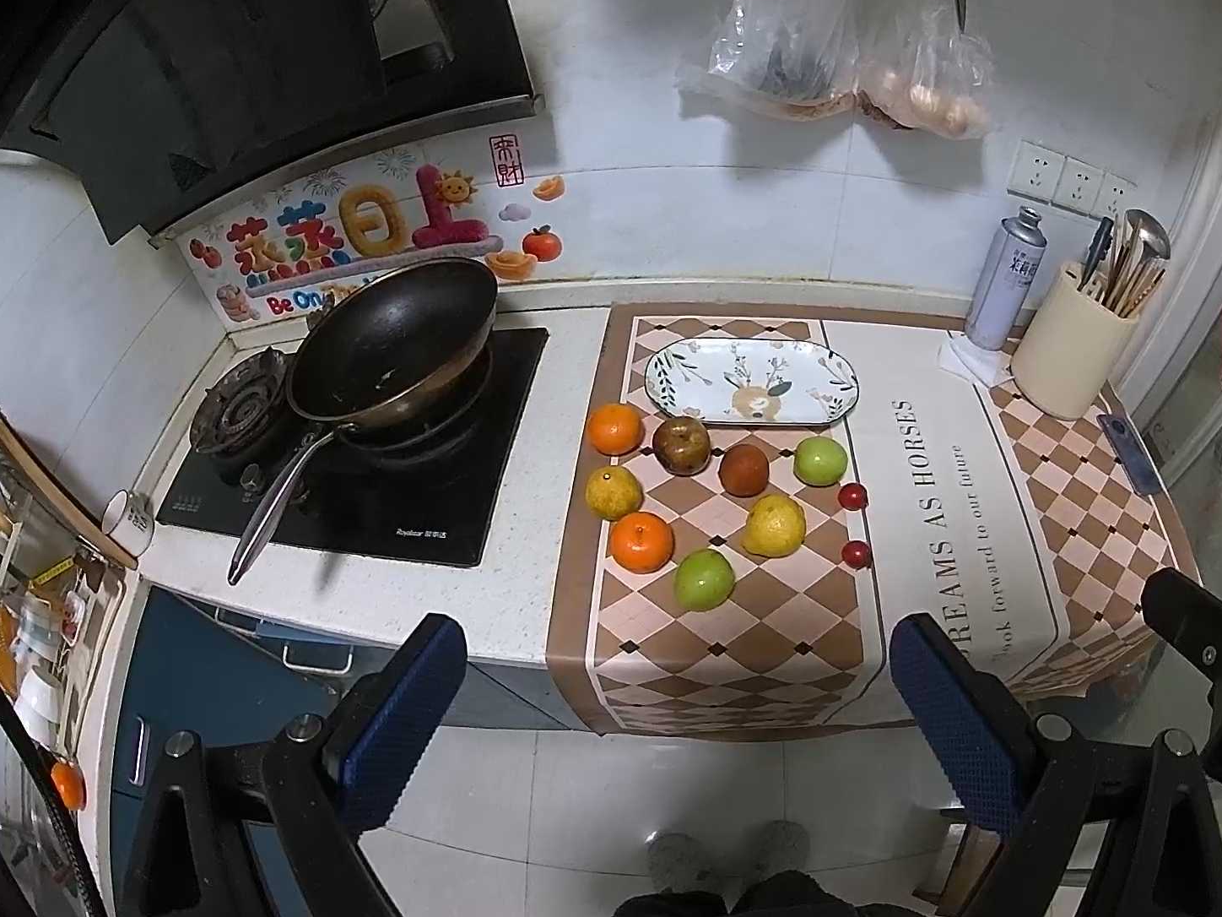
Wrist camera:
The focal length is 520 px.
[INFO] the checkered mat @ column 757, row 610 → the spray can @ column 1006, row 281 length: 614 millimeters
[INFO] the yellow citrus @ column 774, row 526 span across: 62 millimeters
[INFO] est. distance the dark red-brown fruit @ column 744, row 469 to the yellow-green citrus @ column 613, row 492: 142 millimeters
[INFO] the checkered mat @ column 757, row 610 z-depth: 499 millimeters
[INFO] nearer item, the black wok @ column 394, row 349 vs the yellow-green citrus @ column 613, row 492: the yellow-green citrus
